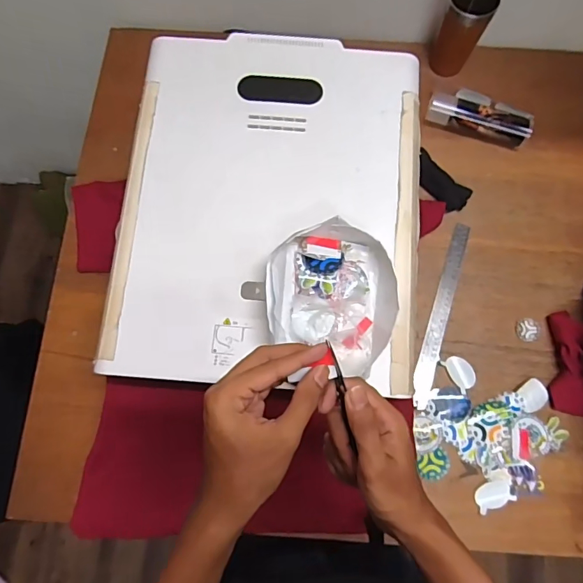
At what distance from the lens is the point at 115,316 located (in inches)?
22.71

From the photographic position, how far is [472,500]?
2.208ft

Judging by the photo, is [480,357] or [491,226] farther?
[491,226]

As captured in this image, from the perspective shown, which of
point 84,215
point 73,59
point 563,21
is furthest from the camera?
point 73,59

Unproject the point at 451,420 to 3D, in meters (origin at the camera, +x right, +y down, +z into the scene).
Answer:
(0.252, 0.203, 0.703)

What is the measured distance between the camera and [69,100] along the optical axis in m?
2.077

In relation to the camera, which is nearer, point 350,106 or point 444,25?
point 350,106

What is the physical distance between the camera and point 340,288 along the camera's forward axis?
0.570m

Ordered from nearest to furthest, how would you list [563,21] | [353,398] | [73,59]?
[353,398], [563,21], [73,59]

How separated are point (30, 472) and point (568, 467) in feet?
2.689

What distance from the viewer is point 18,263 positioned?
5.548 feet

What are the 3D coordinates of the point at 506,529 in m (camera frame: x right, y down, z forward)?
(0.320, 0.353, 0.665)

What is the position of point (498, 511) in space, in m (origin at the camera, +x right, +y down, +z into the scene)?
(0.310, 0.330, 0.669)

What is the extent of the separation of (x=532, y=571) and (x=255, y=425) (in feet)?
4.865

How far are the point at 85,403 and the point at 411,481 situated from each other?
0.570 metres

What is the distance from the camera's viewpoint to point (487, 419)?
69.0 cm

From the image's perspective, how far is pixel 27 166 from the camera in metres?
2.021

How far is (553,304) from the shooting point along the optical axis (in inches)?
29.44

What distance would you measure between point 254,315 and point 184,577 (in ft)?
1.033

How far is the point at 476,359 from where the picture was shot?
28.35 inches

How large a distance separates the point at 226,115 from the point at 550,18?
2.510 feet

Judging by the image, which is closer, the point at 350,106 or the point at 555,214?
the point at 350,106

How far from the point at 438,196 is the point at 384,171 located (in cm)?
20.2
